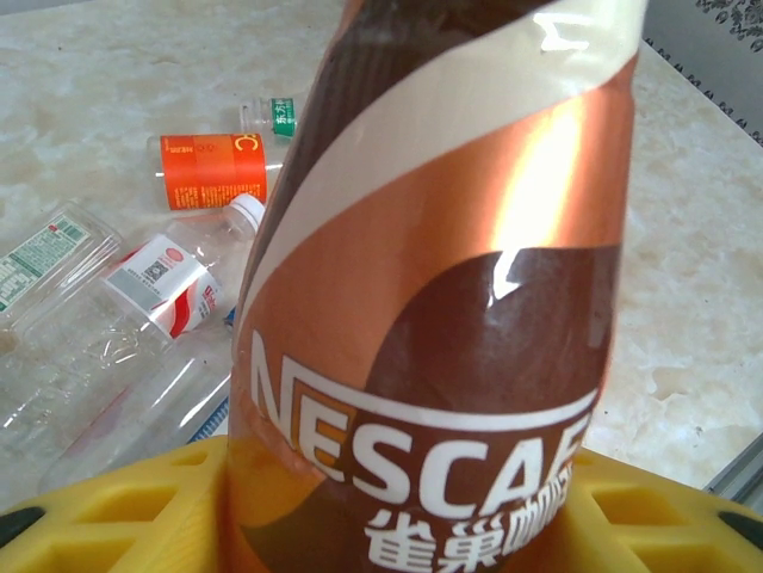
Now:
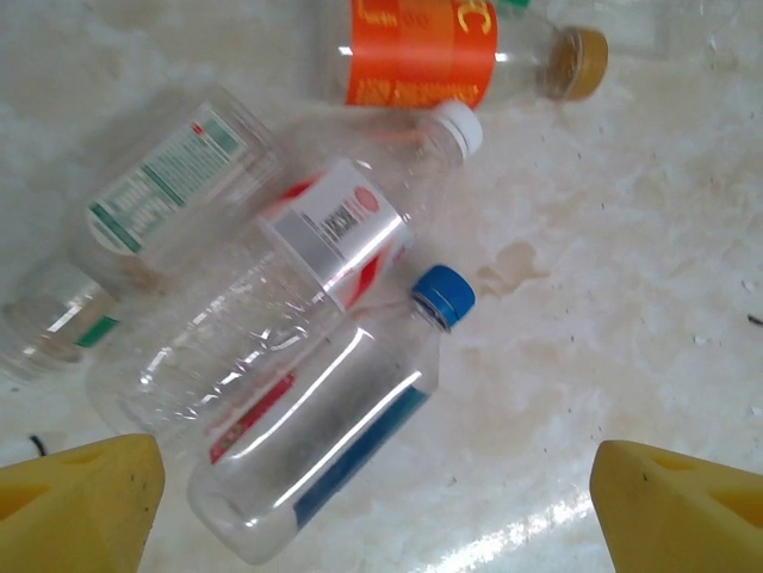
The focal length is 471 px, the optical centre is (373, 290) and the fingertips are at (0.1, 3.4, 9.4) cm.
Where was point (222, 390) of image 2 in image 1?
[70, 403]
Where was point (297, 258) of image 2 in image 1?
[126, 298]
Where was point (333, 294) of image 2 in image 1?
[156, 321]
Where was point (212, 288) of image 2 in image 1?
[61, 327]
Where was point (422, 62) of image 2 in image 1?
[215, 172]
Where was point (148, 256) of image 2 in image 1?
[12, 312]
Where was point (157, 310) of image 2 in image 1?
[18, 352]
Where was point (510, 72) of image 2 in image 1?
[280, 173]
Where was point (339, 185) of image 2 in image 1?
[155, 249]
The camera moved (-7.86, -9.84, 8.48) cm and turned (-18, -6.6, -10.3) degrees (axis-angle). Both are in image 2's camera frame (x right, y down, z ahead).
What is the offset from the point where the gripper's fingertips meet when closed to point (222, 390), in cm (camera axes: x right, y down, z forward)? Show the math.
Same point in image 1: (70, 403)
Lens distortion: small
Without the rotation = (70, 403) rotated by (18, 6.6, 10.3) degrees = (142, 204)
Shift in y = 204 - 390 = -186 px
Pixels from centre = 204 - 290 = -86 px
Depth = (focal length * move down - pixels from centre * move ahead) / shift = (471 * (-9.84) - (-86) * 8.48) / (-186) = (-4634.64 - (-729.28)) / (-186) = -3905.36 / (-186) = 21.0 cm
Right of the camera = (x - centre x) * depth / focal length = (222 - 373) * 21.0 / 471 = -6.7 cm
Down from the camera = (y - centre y) * depth / focal length = (390 - 290) * 21.0 / 471 = 4.5 cm
From the fingertips = (right, down, depth) - fingertips = (-6.7, 4.5, 21.0) - (0.1, 3.4, 9.4) = (-6.8, 1.1, 11.6) cm
Between the fingers? no
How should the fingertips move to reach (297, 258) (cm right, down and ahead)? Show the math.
Same point in image 1: (126, 298)
Lens distortion: small
Without the rotation = (126, 298) rotated by (18, 6.6, 10.3) degrees = (195, 109)
Shift in y = 109 - 258 = -149 px
Pixels from centre = 109 - 290 = -181 px
Depth = (focal length * move down - pixels from centre * move ahead) / shift = (471 * (-9.84) - (-181) * 8.48) / (-149) = (-4634.64 - (-1534.88)) / (-149) = -3099.76 / (-149) = 20.8 cm
Right of the camera = (x - centre x) * depth / focal length = (297 - 373) * 20.8 / 471 = -3.4 cm
Down from the camera = (y - centre y) * depth / focal length = (258 - 290) * 20.8 / 471 = -1.4 cm
From the fingertips = (right, down, depth) - fingertips = (-3.4, -1.4, 20.8) - (0.1, 3.4, 9.4) = (-3.5, -4.8, 11.4) cm
Between the fingers? no
